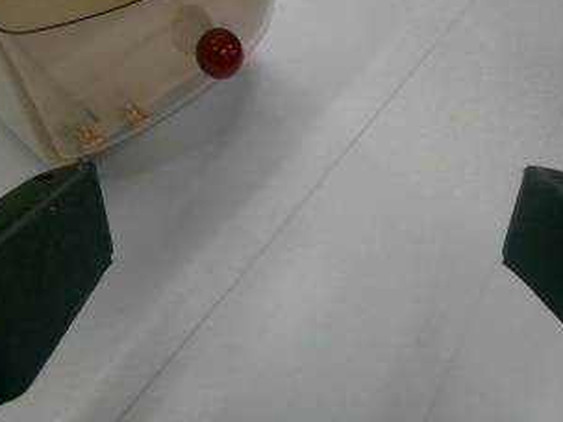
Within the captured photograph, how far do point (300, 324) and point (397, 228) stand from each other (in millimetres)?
67

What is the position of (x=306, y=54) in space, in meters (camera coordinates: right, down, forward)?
(0.014, -0.089, 0.229)

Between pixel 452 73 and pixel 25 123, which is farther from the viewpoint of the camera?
pixel 452 73

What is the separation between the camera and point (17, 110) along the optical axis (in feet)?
0.40

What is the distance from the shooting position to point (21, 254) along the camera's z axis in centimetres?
6.2

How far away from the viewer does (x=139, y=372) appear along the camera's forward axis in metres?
0.14

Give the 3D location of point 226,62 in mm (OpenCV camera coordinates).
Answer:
(-19, -52, 140)

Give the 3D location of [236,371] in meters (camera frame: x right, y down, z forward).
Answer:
(-0.017, 0.059, 0.148)

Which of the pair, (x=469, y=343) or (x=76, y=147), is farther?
(x=469, y=343)

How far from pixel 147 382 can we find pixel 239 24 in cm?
16.6

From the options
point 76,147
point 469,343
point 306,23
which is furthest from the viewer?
point 306,23

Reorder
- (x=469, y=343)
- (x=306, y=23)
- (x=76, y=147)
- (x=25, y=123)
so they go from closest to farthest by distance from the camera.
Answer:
(x=25, y=123)
(x=76, y=147)
(x=469, y=343)
(x=306, y=23)

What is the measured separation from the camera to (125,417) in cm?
13.4

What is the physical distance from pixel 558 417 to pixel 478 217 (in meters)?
0.09

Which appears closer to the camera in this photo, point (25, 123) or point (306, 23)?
point (25, 123)

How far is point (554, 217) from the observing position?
73 millimetres

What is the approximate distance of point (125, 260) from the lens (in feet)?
0.52

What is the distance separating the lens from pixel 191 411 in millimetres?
139

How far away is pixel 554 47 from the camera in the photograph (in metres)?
0.29

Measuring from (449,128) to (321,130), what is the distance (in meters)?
0.08

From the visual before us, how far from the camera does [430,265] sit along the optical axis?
18.6 centimetres

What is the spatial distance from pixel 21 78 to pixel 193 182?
0.08 meters

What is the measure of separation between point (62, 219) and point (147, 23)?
0.15m
